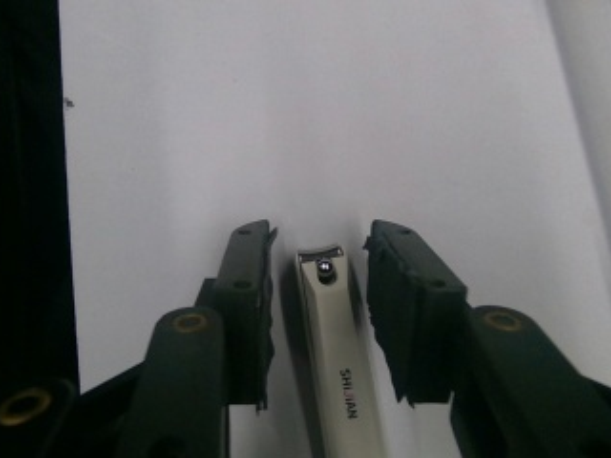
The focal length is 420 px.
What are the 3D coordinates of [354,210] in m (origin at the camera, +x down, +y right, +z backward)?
(-0.005, 0.013, -0.114)

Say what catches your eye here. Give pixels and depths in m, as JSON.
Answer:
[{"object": "silver nail clipper", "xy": [337, 352], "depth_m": 0.095}]

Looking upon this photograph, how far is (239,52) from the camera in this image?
0.119 meters

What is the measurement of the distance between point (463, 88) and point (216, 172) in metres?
0.074

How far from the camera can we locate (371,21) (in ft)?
0.400

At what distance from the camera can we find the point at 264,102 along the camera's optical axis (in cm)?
11.7

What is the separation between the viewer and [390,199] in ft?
0.378

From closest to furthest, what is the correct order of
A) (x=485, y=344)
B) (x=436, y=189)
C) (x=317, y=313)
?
(x=485, y=344) < (x=317, y=313) < (x=436, y=189)

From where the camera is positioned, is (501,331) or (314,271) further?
(314,271)

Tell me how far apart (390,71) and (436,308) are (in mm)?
78

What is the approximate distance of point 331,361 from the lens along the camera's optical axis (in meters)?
0.095

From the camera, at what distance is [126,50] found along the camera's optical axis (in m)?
0.117

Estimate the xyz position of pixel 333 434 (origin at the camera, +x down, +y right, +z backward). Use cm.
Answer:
(4.7, 0.6, -9.4)

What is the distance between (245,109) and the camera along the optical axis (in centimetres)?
11.7

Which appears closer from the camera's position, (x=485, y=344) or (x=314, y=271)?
(x=485, y=344)

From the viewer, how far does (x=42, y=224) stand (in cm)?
16.5

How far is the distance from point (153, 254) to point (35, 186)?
0.095m

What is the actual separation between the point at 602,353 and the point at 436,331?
7.3 cm
